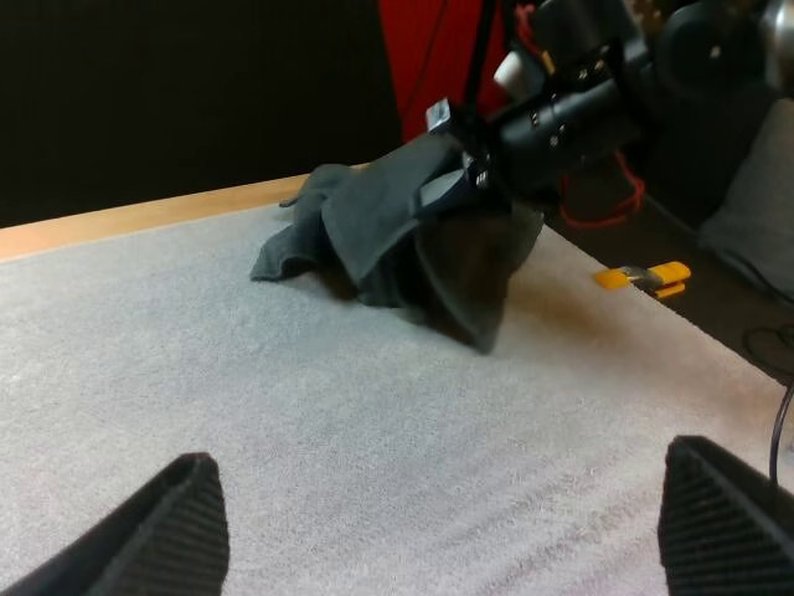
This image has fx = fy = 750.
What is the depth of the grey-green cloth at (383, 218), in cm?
73.7
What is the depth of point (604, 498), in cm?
56.5
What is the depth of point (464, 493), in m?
0.549
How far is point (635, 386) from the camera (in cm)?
67.9
